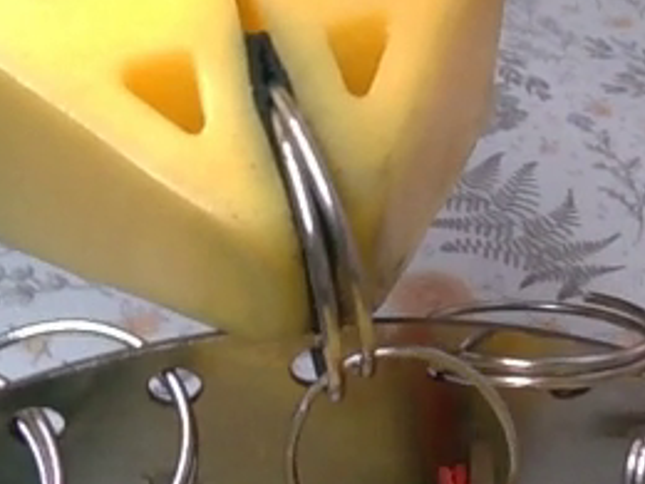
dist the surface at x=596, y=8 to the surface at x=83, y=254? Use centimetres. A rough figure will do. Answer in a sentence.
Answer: The real-world distance between the surface at x=596, y=8 and the surface at x=83, y=254 is approximately 71 centimetres.
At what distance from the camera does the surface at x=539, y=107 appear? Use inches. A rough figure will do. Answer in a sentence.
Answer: The surface at x=539, y=107 is at a depth of 24 inches.
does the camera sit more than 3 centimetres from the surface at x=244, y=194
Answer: Yep
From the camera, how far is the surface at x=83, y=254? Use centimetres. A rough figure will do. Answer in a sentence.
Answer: The surface at x=83, y=254 lies at roughly 8 centimetres from the camera.
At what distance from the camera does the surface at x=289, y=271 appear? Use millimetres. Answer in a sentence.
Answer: The z-distance from the camera to the surface at x=289, y=271 is 66 millimetres.
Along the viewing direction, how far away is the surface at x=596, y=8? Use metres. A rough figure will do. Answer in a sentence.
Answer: In camera coordinates, the surface at x=596, y=8 has a depth of 0.73 metres.
